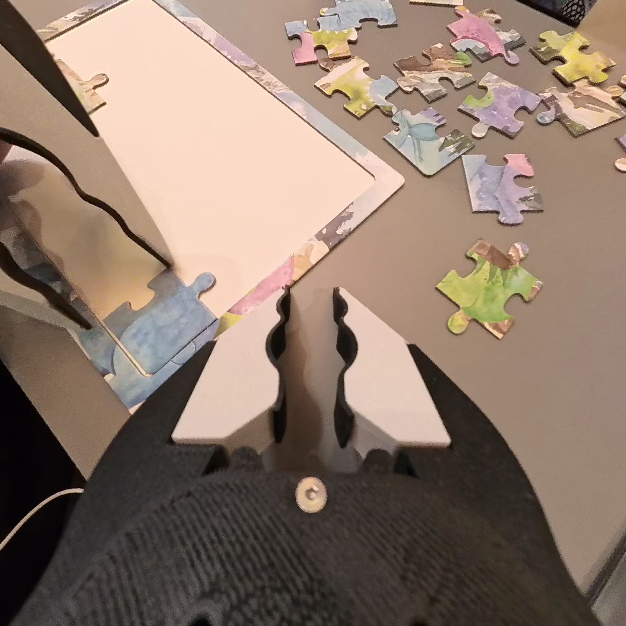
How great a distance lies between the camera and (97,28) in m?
0.214

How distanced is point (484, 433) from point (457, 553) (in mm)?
30

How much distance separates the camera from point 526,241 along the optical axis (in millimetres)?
167

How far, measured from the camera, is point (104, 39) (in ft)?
0.691

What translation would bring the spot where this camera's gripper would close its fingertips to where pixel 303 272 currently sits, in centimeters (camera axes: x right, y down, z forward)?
(-0.6, -1.0, 0.7)

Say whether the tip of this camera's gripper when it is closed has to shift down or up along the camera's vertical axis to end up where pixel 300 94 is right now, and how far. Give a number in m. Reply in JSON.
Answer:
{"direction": "up", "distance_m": 0.151}

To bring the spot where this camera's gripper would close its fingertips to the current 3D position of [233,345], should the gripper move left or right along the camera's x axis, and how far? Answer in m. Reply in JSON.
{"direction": "left", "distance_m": 0.028}

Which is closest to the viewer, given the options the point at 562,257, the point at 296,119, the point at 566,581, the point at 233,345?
the point at 566,581

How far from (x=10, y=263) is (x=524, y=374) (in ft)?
0.861

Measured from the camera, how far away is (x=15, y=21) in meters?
0.098

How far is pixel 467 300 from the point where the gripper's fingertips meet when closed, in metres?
0.091

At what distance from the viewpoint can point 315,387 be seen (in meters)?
0.142

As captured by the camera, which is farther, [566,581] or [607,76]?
[607,76]

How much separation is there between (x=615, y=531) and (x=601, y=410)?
0.181ft

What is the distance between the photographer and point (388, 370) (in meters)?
0.082

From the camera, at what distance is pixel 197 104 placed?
19.4cm

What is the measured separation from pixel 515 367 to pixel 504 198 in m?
0.111

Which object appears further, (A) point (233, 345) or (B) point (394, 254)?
(B) point (394, 254)

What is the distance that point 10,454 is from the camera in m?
0.139

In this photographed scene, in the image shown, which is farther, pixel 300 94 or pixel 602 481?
pixel 300 94

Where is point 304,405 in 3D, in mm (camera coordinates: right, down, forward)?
(-4, 49, 140)

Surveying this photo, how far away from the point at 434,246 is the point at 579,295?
8.9cm

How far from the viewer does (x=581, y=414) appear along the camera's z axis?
13.9 centimetres

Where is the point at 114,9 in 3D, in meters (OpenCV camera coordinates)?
(-0.166, -0.254, 0.220)

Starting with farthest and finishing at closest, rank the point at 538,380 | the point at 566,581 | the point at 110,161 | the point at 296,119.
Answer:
the point at 296,119
the point at 538,380
the point at 110,161
the point at 566,581

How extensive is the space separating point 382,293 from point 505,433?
0.097 m

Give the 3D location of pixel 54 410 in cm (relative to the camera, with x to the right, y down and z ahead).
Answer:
(-13.6, 5.1, 13.8)
